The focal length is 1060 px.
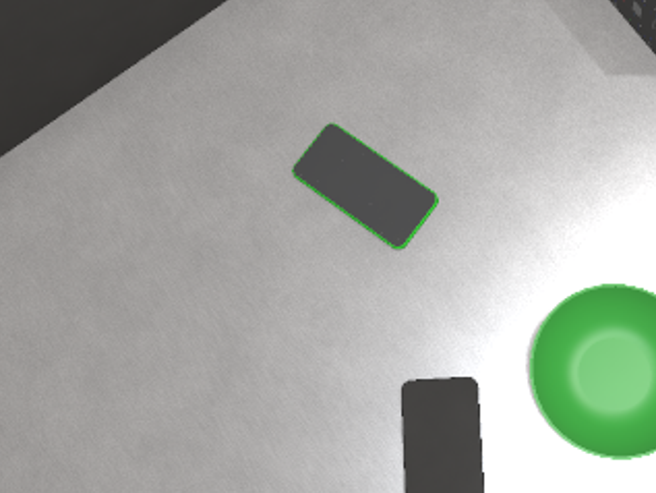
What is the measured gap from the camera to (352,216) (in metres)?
1.12

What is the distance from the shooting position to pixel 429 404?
3.469ft

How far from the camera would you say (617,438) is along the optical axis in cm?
100.9

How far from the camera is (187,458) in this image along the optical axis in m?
1.10

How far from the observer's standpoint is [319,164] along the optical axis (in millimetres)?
1138

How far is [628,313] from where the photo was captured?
3.395 feet

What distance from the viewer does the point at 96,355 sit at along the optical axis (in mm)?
1143

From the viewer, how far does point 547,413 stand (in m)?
1.01

